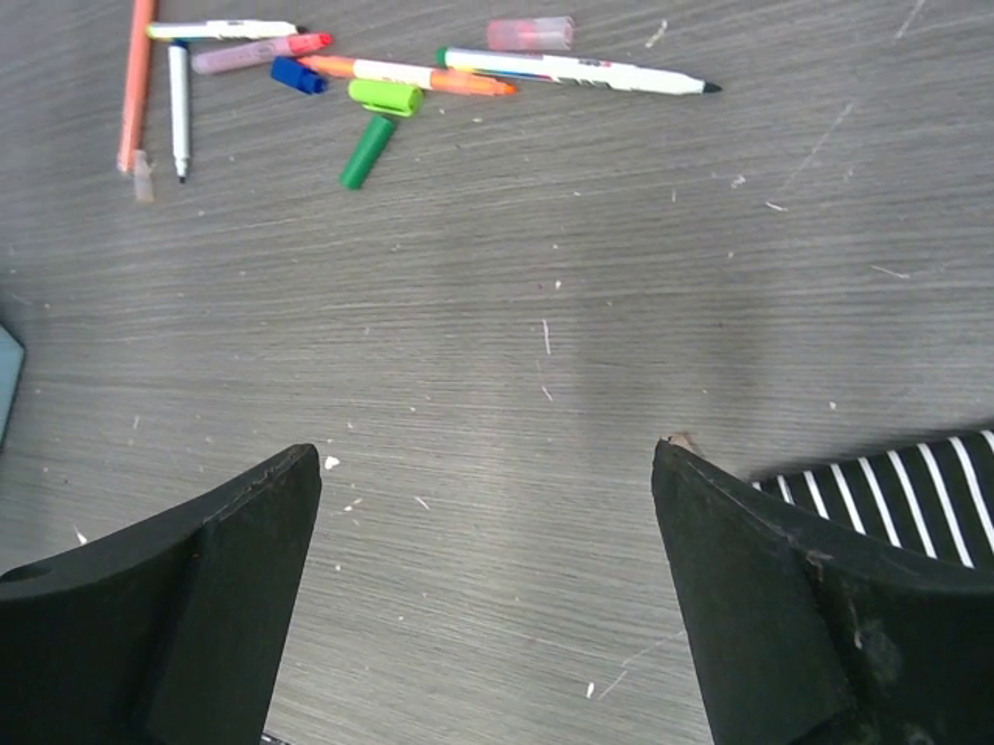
Would turning the camera right swing it away from or toward the black-and-white striped cloth near (920, 497)? -> Toward
If the photo were rotated a quarter turn counterclockwise, would the little blue cap near (288, 70) end up nearer the bottom or top? -> Bottom
